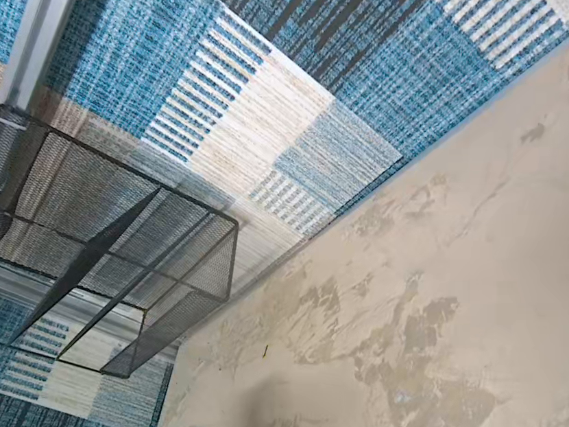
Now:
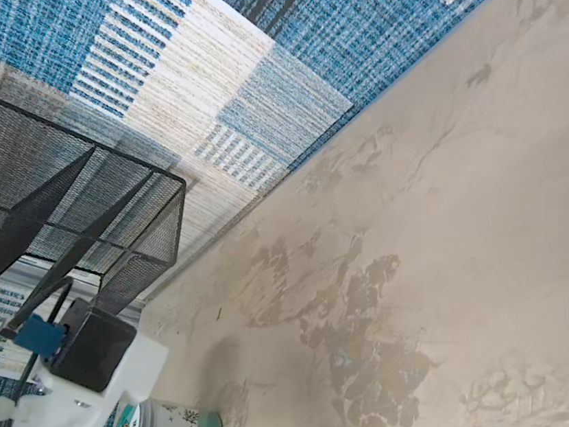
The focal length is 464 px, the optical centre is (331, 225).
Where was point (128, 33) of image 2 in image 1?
[202, 87]
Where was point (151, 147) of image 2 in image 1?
[208, 190]
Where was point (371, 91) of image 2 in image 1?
[421, 144]
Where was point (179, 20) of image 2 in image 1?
[250, 76]
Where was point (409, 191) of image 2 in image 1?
[466, 238]
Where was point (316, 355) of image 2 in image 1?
[373, 391]
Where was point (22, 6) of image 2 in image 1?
[112, 61]
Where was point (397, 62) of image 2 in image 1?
[446, 119]
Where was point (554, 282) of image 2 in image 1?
out of view
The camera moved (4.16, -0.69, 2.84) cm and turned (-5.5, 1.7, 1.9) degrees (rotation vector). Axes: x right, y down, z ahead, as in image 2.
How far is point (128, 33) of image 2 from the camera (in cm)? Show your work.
Same point in image 1: (202, 87)
Lens distortion: small, but non-square pixels can throw off triangulation
Depth ≈ 47.8 cm
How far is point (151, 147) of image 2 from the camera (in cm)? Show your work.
Same point in image 1: (208, 190)
Lens distortion: small
Without the rotation = (208, 190) rotated by (5.5, -1.7, -1.9) degrees = (190, 149)
Shift in x = 190 - 151 = 39 px
Pixels from centre = 190 - 331 = -141 px
Depth = (focal length * move right - pixels from centre * move ahead) / shift = (464 * 4.16 - (-141) * 2.84) / 39 = (1930.24 - (-400.44)) / 39 = 2330.68 / 39 = 59.8 cm
